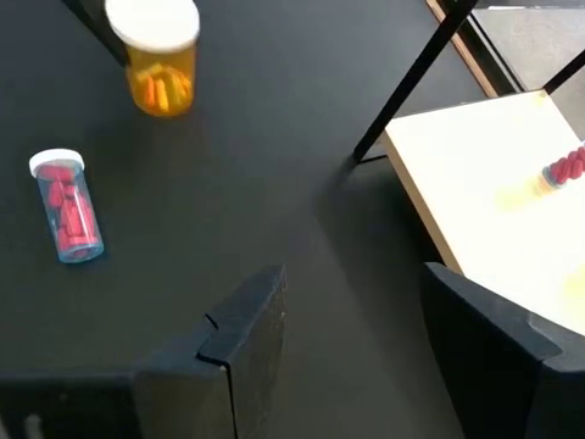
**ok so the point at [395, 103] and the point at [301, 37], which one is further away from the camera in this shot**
point at [301, 37]

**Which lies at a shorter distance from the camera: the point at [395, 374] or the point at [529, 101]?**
point at [395, 374]

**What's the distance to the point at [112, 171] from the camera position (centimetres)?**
26.6

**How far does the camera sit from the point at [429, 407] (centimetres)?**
25.3

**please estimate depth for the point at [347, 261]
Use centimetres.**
28.1

